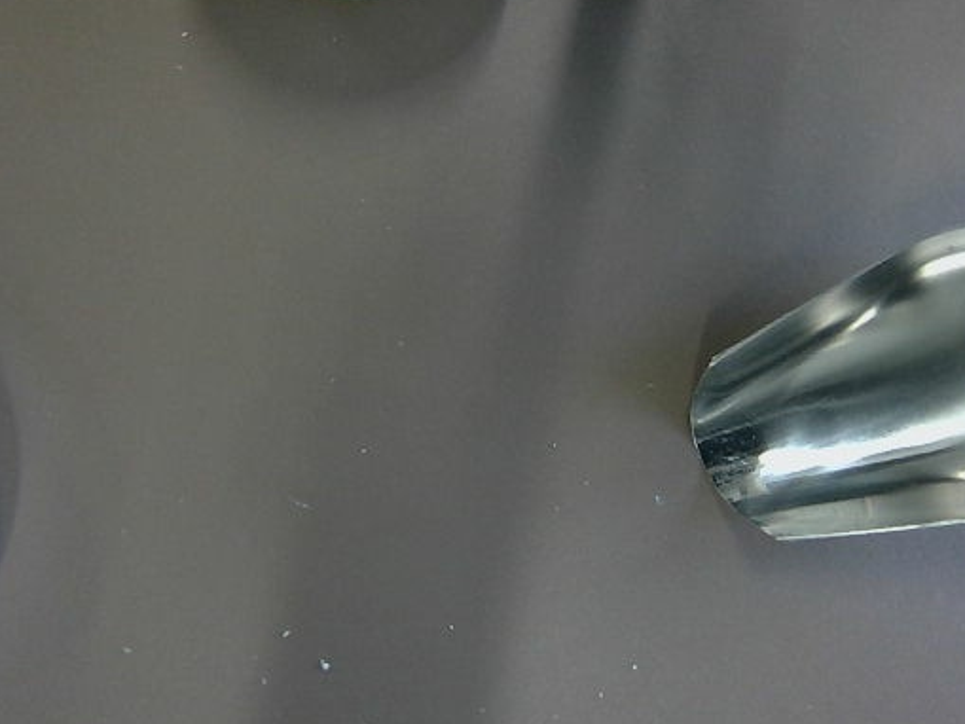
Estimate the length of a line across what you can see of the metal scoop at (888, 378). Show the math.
Actual size ≈ 9.9 cm
Edge pixels: (875, 265), (906, 528)
Size in pixels = √((906 - 875)² + (528 - 265)²) = 265 px
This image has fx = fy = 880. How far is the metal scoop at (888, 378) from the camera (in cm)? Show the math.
Distance from the camera = focal length · actual size / size in pixels = 880 · 9.9 / 265 = 32.9 cm
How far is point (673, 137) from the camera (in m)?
0.35
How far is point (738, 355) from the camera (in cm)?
33.3
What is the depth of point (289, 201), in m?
0.36
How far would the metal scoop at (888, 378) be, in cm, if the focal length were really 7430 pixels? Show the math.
Distance from the camera = focal length · actual size / size in pixels = 7430 · 9.9 / 265 = 277.6 cm
